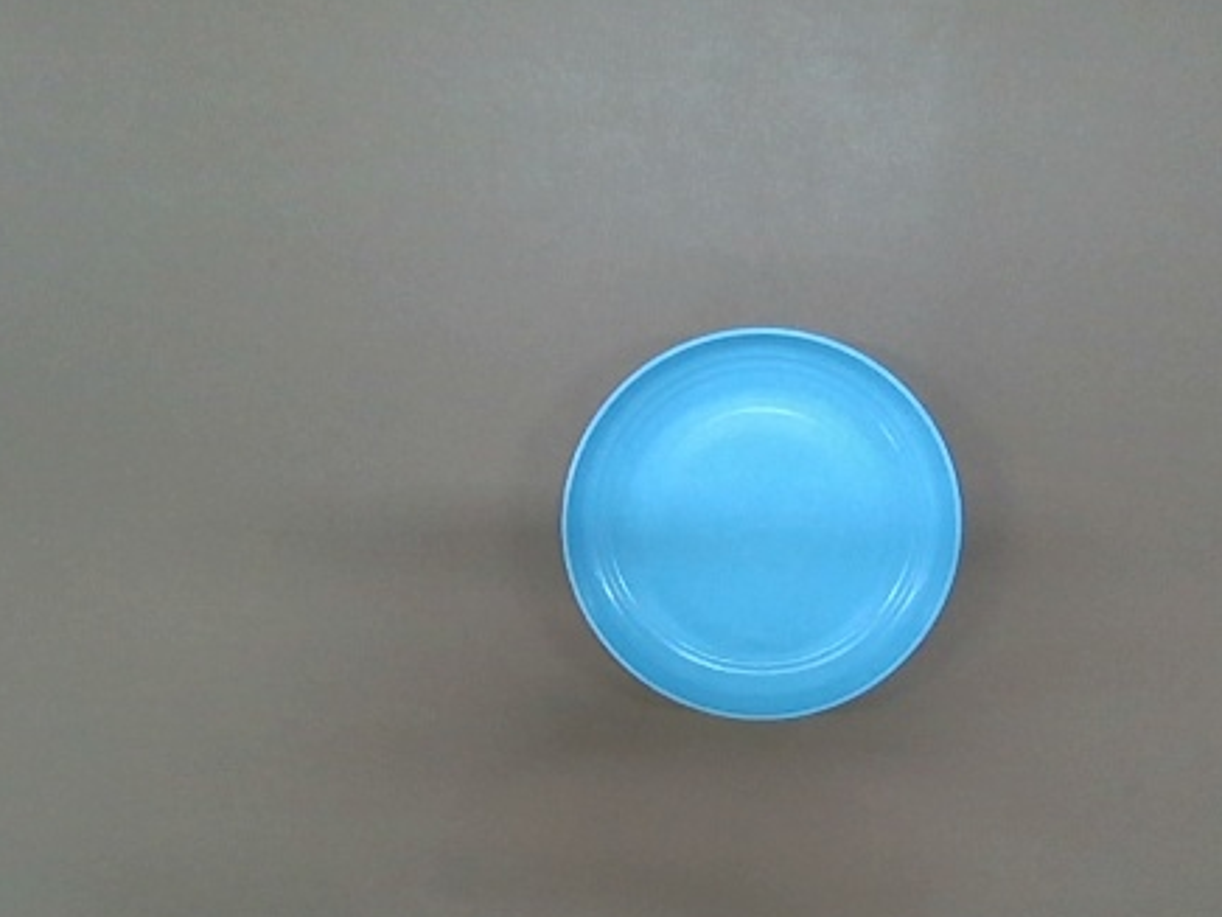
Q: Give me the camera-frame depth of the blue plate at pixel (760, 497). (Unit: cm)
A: 55.3
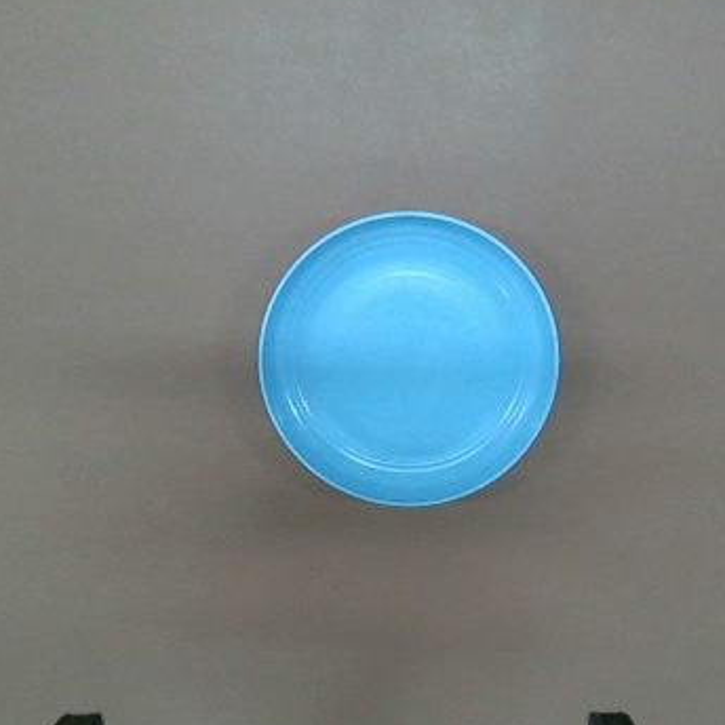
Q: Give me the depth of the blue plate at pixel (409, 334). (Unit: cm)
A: 55.1
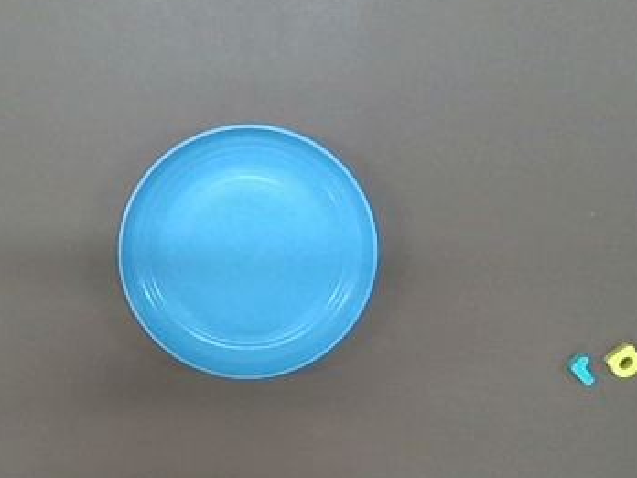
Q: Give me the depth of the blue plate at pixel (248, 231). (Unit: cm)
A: 55.5
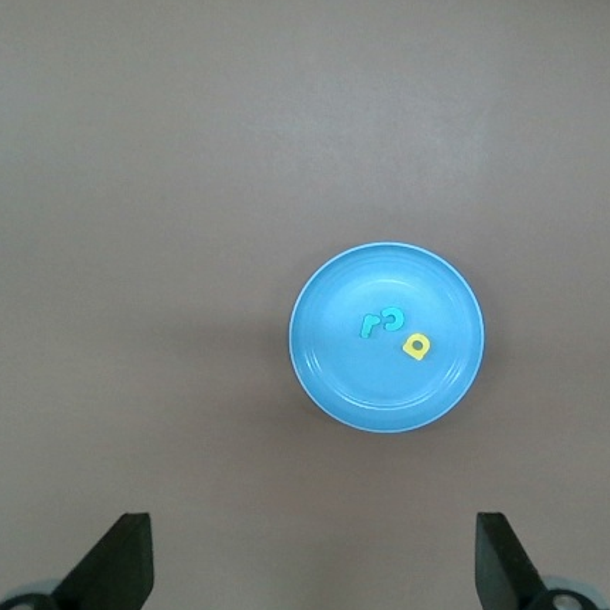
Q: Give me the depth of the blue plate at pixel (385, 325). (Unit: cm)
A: 57.3
